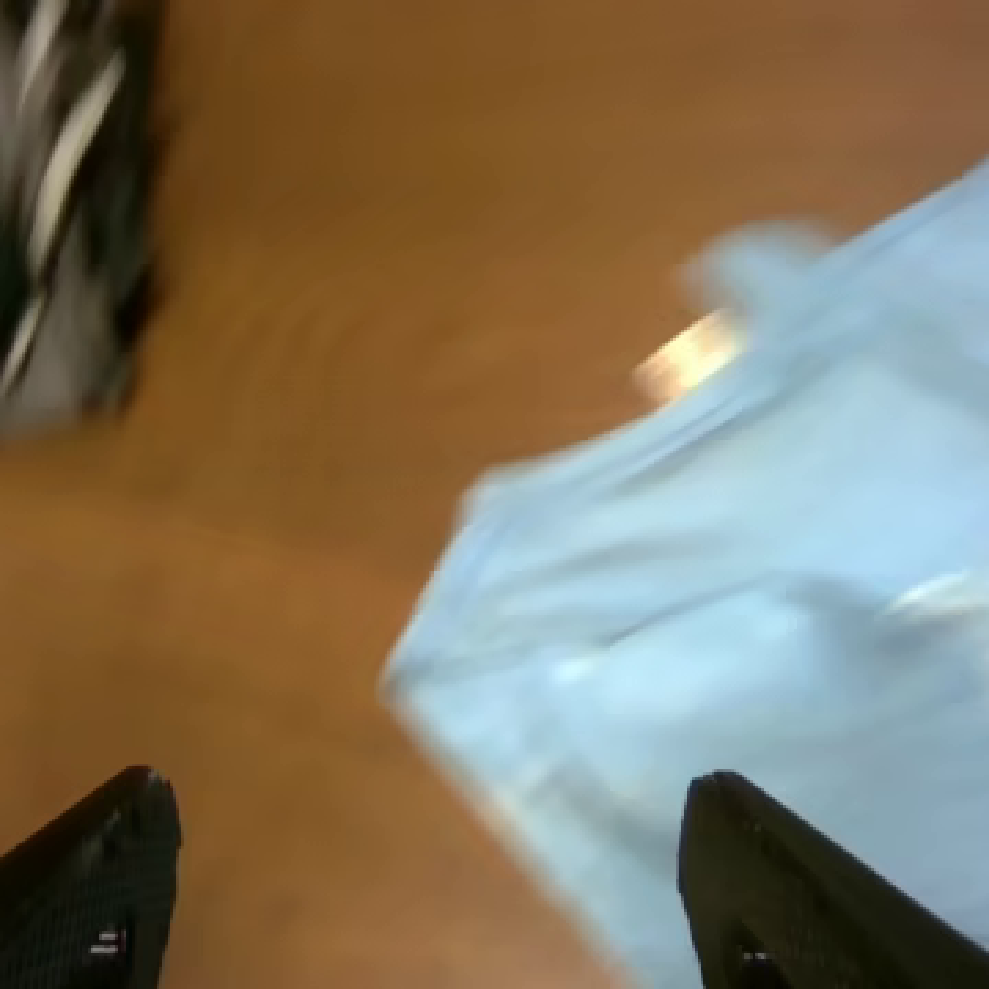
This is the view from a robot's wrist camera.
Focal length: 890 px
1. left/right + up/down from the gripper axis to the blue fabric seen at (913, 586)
Right 6.9 inches; down 3.7 inches.
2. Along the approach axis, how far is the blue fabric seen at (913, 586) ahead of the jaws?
Roughly 8.2 inches.
